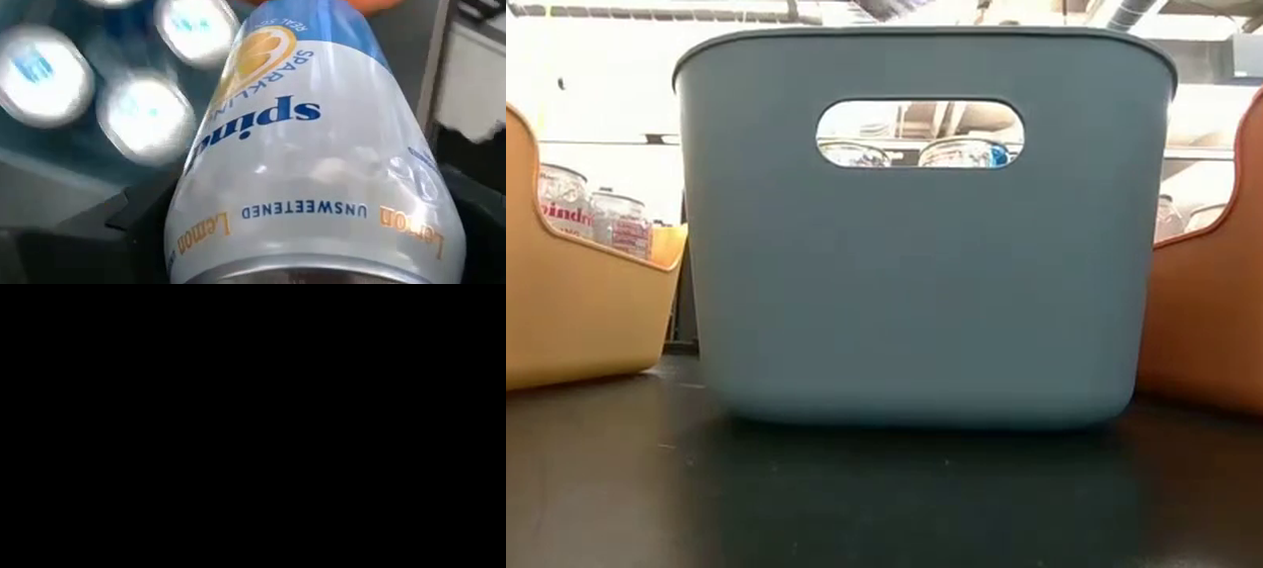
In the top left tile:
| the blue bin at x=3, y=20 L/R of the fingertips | left |
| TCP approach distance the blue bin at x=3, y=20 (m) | 0.125 |
